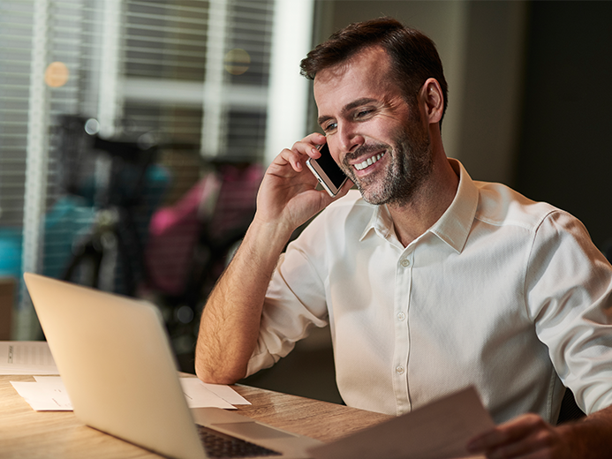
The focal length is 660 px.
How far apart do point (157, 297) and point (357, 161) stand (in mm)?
2620

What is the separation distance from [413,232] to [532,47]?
3.61m

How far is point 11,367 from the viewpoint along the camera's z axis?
1.31m

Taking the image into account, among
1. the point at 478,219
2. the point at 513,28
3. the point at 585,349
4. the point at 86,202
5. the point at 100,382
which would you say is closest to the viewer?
the point at 100,382

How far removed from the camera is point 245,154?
4.30m

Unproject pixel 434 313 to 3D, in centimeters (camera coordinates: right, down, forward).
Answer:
(26, 17, 133)

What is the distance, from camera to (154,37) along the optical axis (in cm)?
375

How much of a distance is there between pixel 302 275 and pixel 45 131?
91.2 inches

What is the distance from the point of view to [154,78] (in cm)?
378

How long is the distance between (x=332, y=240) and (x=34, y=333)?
2.44 m

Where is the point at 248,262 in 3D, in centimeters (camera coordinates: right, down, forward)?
(-13, 7, 144)

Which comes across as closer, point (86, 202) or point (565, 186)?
point (86, 202)

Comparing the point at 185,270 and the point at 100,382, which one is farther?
the point at 185,270

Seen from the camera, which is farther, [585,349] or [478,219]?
[478,219]

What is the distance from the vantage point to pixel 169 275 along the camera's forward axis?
12.6ft

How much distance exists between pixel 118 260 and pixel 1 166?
76 centimetres

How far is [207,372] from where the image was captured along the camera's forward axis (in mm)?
1358

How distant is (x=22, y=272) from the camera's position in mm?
3321

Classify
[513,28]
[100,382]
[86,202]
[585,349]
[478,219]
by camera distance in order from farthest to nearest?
[513,28] > [86,202] > [478,219] > [585,349] > [100,382]

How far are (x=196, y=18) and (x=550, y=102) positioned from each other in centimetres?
243

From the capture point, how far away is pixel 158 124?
3.81 m

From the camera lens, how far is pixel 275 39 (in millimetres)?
4307

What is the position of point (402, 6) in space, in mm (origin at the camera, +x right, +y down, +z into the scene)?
(600, -1391, 4101)
